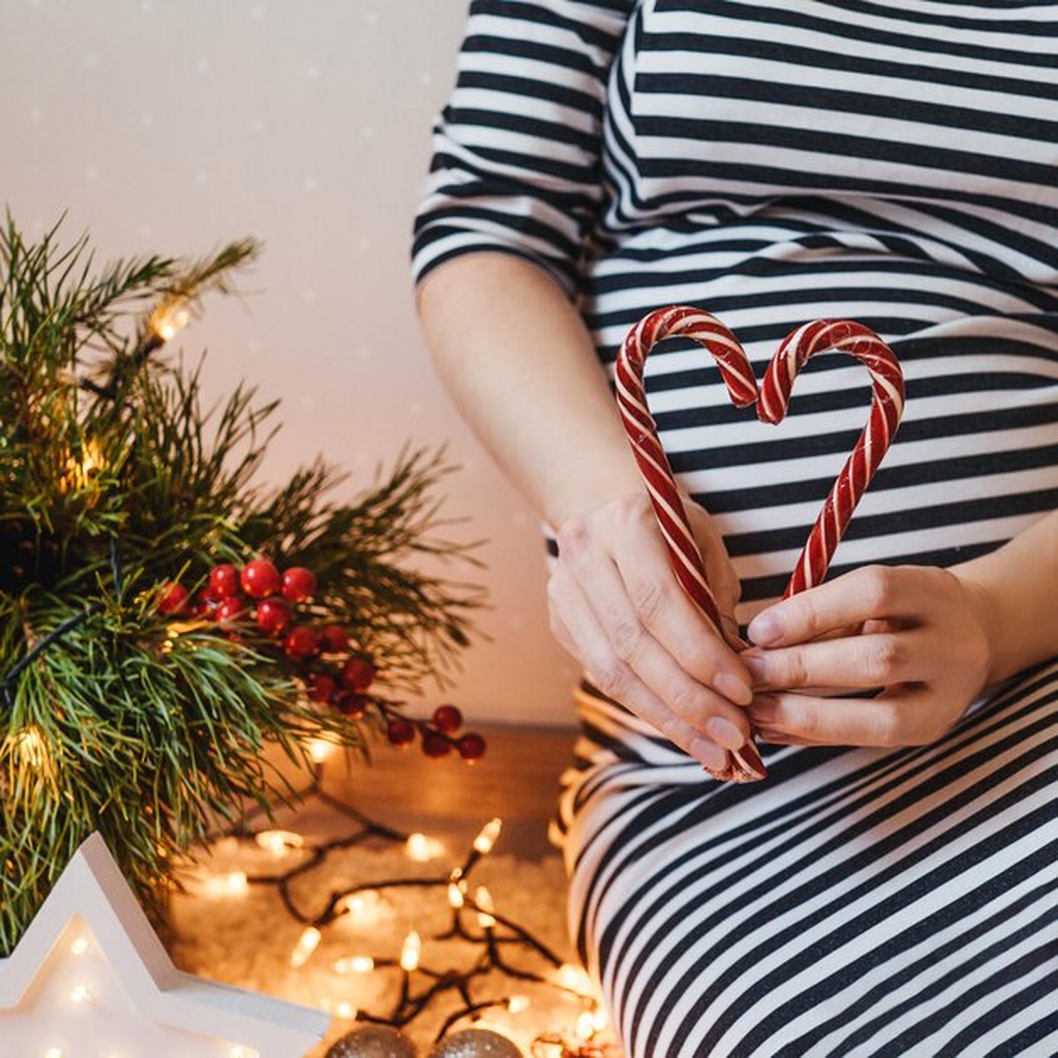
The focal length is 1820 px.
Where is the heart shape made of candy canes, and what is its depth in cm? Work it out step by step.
Pixel: (773, 414)
Edge pixels: (732, 779), (790, 333)
Size in pixels = sqrt((790 - 732)**2 + (779 - 333)**2) = 450 px
Real size ~ 14.2 cm
Distance = focal length * real size / size in pixels = 1820 * 14.2 / 450 = 57.4 cm
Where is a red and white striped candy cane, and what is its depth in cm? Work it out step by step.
Pixel: (661, 465)
Edge pixels: (661, 310), (722, 776)
Size in pixels = sqrt((722 - 661)**2 + (776 - 310)**2) = 470 px
Real size ~ 14.9 cm
Distance = focal length * real size / size in pixels = 1820 * 14.9 / 470 = 57.7 cm
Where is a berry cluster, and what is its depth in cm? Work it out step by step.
Pixel: (313, 649)
Edge pixels: (171, 582), (479, 758)
Size in pixels = sqrt((479 - 171)**2 + (758 - 582)**2) = 355 px
Real size ~ 12.7 cm
Distance = focal length * real size / size in pixels = 1820 * 12.7 / 355 = 65.1 cm
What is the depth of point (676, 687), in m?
0.58
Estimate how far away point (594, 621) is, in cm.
60.2
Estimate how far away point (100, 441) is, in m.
0.65
